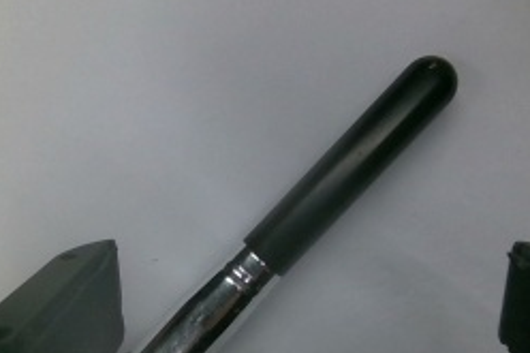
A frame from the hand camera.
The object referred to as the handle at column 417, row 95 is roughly 8 centimeters long.
